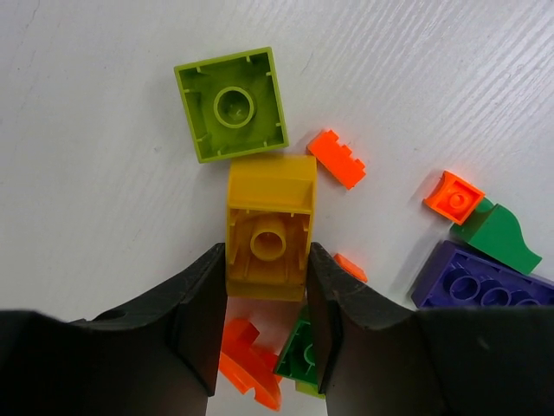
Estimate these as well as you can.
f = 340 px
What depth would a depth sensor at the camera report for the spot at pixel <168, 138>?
Approx. 13.6cm
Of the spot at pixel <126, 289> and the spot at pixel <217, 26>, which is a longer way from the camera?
The spot at pixel <126, 289>
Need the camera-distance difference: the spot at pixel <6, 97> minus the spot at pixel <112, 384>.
Approx. 7.8cm
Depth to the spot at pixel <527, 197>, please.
Approx. 14.5cm
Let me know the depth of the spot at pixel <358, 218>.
Approx. 14.8cm
